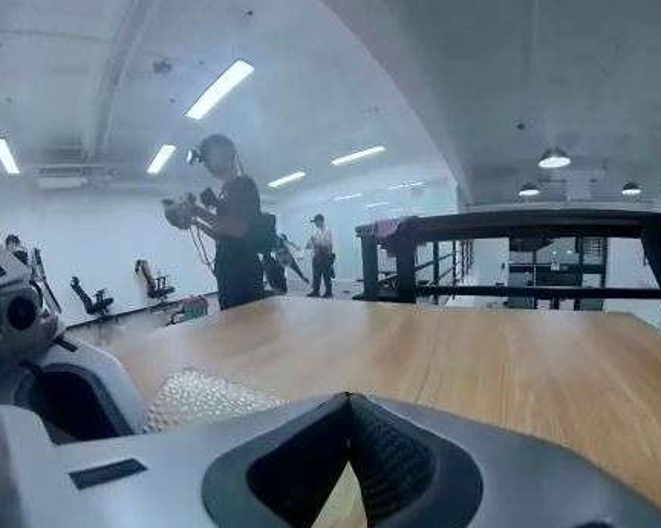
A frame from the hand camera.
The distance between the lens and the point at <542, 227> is 50 centimeters.
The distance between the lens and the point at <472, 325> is 43 centimeters.
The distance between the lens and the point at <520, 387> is 21 centimeters.
